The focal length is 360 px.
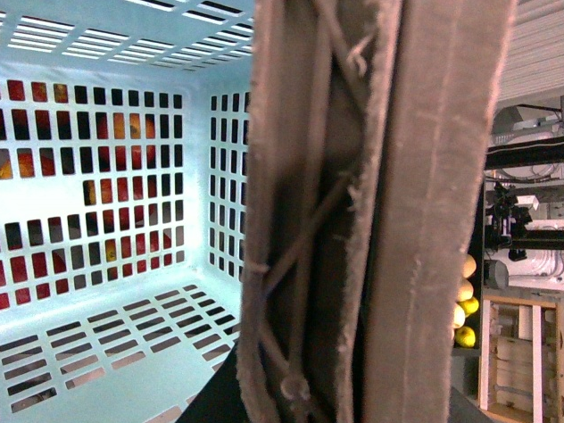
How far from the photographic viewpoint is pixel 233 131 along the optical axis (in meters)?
0.311

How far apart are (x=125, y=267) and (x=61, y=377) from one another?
0.357 feet

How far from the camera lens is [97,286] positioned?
321 millimetres

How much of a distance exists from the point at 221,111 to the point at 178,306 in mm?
182

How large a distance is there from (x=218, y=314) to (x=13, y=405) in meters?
0.153

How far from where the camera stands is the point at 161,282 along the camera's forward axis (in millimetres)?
356

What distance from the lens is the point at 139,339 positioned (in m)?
0.286

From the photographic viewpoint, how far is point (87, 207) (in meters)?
0.294

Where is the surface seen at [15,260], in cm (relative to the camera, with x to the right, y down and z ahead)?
(-20.8, 3.8, 27.5)

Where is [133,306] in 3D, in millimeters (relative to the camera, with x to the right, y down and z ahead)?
(-136, 87, 322)

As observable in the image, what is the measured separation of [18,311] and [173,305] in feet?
0.398

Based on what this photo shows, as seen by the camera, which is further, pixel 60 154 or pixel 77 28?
pixel 60 154

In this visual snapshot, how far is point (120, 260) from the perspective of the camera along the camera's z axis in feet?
1.077

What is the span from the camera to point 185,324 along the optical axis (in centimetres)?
30.8

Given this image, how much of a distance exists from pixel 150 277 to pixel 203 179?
11.0cm

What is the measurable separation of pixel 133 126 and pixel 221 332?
192 mm

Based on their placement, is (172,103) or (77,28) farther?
(172,103)

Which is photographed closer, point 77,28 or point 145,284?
point 77,28

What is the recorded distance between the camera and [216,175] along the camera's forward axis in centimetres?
33.6

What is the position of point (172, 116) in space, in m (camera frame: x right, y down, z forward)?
(-0.095, -0.082, 0.308)

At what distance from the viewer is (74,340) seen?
278 millimetres
